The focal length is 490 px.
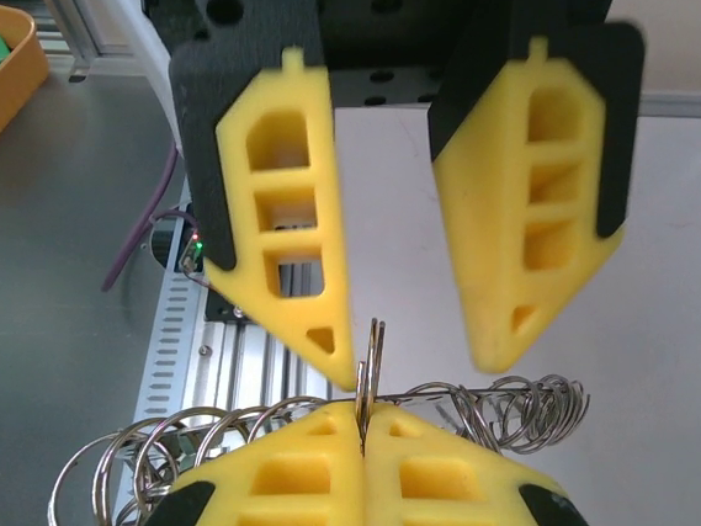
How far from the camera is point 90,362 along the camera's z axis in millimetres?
451

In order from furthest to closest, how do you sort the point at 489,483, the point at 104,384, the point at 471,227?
the point at 104,384 > the point at 471,227 > the point at 489,483

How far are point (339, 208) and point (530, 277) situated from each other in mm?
39

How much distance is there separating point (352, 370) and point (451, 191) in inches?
2.04

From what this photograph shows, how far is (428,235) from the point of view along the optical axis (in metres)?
0.54

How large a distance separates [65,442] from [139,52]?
0.33 m

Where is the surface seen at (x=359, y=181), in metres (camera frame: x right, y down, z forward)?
(0.010, -0.096, 0.572)

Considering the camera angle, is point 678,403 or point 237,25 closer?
point 237,25

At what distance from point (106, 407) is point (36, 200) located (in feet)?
0.86

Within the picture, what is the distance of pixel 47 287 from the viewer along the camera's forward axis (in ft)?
1.59

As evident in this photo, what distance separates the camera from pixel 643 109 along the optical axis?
2.248 feet

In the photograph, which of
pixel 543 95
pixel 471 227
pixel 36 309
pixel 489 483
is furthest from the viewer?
pixel 36 309

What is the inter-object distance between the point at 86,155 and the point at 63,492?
367 mm

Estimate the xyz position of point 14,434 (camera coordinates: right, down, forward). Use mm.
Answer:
(-287, 146, 417)

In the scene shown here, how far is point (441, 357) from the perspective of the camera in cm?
46.6

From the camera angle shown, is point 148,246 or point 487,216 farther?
point 148,246

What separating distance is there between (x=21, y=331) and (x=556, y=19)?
20.74 inches

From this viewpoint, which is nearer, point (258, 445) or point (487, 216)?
point (258, 445)

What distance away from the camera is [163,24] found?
9.8 cm

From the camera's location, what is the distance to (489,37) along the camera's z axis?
0.09 meters

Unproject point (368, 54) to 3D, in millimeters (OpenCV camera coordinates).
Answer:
(4, -50, 114)

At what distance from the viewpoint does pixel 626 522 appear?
0.40m

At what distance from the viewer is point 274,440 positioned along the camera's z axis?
0.08 m
